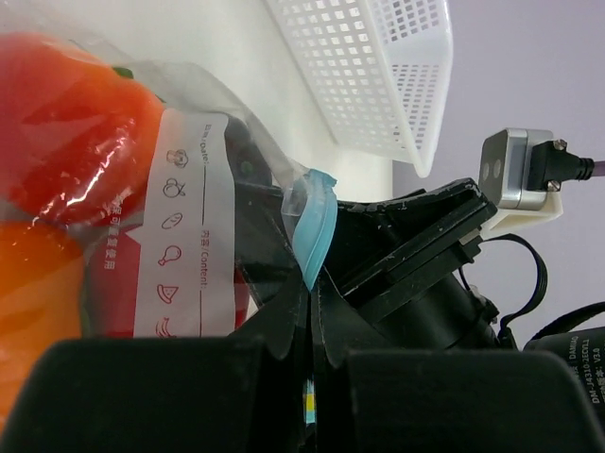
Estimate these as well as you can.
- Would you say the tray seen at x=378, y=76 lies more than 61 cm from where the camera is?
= nope
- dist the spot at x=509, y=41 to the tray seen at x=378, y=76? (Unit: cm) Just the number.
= 37.1
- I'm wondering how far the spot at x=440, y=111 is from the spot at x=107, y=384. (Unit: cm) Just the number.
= 49.1
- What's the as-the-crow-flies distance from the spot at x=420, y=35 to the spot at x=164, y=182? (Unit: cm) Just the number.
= 48.4
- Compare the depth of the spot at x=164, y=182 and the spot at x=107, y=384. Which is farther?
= spot at x=164, y=182
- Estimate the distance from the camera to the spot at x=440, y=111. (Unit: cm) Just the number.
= 45.9
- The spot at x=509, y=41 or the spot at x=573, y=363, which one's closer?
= spot at x=573, y=363
